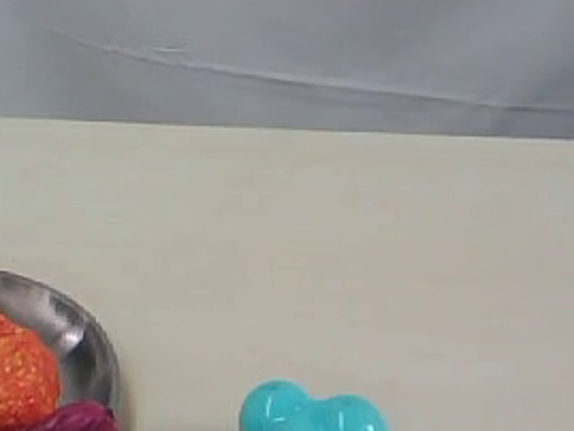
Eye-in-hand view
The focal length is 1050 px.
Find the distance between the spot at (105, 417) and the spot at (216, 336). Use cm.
12.0
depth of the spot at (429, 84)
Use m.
1.055
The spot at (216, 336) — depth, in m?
0.495
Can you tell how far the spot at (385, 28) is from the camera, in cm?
103.6
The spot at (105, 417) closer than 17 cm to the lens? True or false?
false
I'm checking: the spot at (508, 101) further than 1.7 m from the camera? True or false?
false
